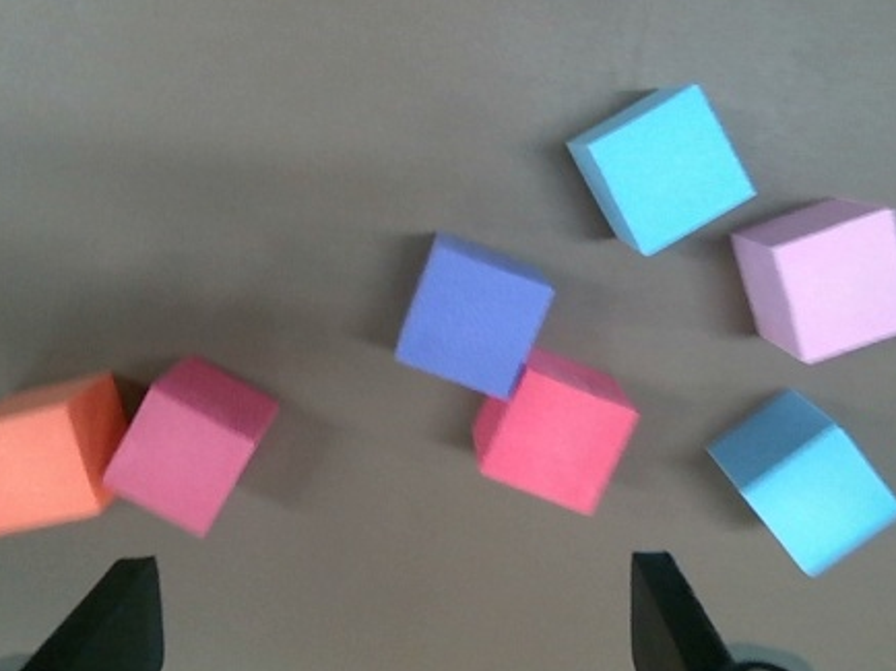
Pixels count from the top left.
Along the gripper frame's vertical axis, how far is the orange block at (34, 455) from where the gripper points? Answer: down by 2.2 inches
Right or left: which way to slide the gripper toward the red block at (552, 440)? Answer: right
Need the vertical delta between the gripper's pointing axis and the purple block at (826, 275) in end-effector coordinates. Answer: up by 1.4 inches
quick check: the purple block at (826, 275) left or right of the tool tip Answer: right
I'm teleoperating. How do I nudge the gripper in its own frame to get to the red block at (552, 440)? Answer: right by 2.5 inches, then down by 1.9 inches, then forward by 9.0 inches
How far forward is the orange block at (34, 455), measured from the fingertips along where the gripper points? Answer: ~9.2 inches
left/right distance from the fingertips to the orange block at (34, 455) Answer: left by 7.7 inches
